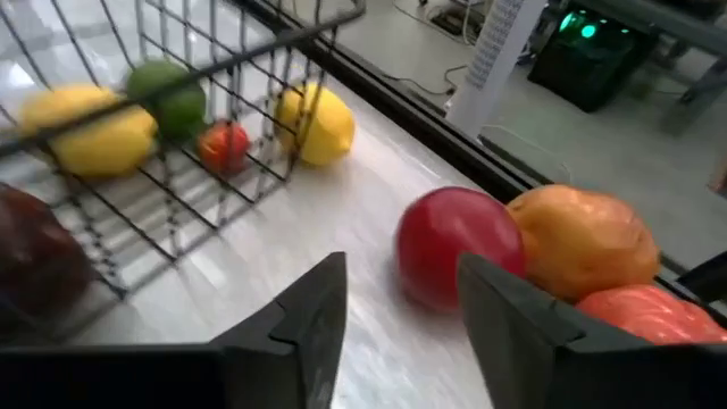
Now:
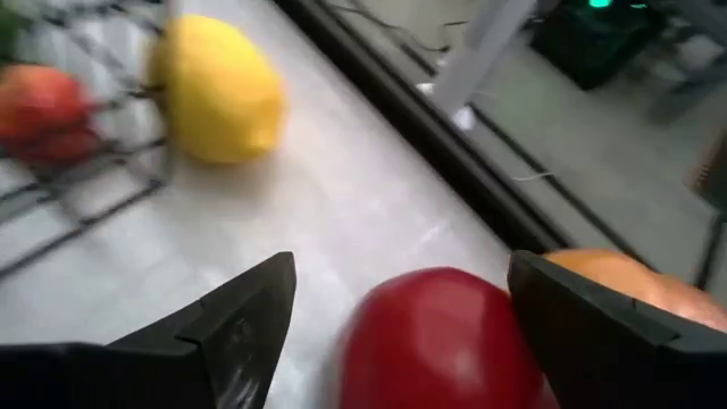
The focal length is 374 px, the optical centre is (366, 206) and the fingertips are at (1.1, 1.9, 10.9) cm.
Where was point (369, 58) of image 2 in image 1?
[404, 101]
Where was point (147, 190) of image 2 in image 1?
[281, 182]
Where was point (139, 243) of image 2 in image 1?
[281, 211]
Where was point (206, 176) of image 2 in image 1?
[310, 174]
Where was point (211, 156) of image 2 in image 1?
[314, 160]
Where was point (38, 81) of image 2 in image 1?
[227, 131]
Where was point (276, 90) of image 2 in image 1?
[351, 118]
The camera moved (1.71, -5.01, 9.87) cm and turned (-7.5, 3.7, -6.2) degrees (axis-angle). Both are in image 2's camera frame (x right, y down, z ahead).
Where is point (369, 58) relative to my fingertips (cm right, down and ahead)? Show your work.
Match in image 1: (404, 101)
Lens distortion: small, but the point shifts too little to triangulate reliably
Depth by eye ≈ 22.5 cm
Right of the camera = (x − centre x) × depth ÷ focal length = (369 − 366) × 22.5 ÷ 374 = 0.2 cm
Down from the camera = (y − centre y) × depth ÷ focal length = (58 − 206) × 22.5 ÷ 374 = -8.9 cm
From the fingertips = (right, down, depth) − fingertips = (0.2, -8.9, 22.5) − (1.1, 1.9, 10.9) = (-0.9, -10.8, 11.6) cm
Between the fingers? no
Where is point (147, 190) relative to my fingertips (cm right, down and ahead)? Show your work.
Match in image 1: (281, 182)
Lens distortion: small
With the camera's turn undone = (281, 182) rotated by (7.5, -3.7, 6.2) degrees = (259, 121)
Parallax in x = 259 − 147 = 112 px
Pixels from centre = 259 − 366 = -107 px
Depth = (focal length × move right − pixels from centre × move ahead) ÷ parallax = (374 × 1.71 − (-107) × 9.87) ÷ 112 = (639.54 − (-1056.09)) ÷ 112 = 1695.63 ÷ 112 = 15.1 cm
Right of the camera = (x − centre x) × depth ÷ focal length = (147 − 366) × 15.1 ÷ 374 = -8.8 cm
Down from the camera = (y − centre y) × depth ÷ focal length = (190 − 206) × 15.1 ÷ 374 = -0.6 cm
From the fingertips = (right, down, depth) − fingertips = (-8.8, -0.6, 15.1) − (1.1, 1.9, 10.9) = (-9.9, -2.5, 4.2) cm
Between the fingers? no
